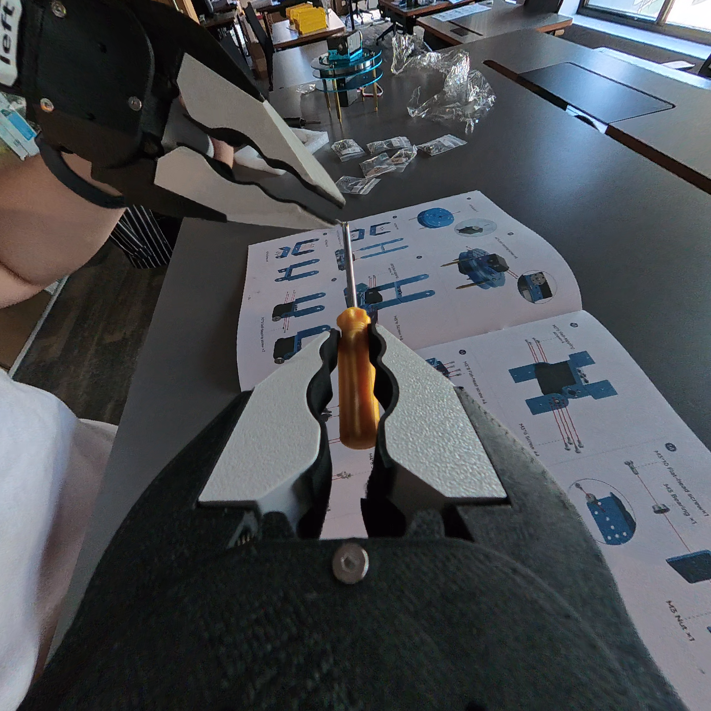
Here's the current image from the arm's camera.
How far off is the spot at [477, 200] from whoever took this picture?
roughly 34.9 centimeters
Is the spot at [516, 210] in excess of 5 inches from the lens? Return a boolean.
true
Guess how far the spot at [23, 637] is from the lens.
roughly 16.4 centimeters
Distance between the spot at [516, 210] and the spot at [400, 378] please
roughly 32.7 centimeters
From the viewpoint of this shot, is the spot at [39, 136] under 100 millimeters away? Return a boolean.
false
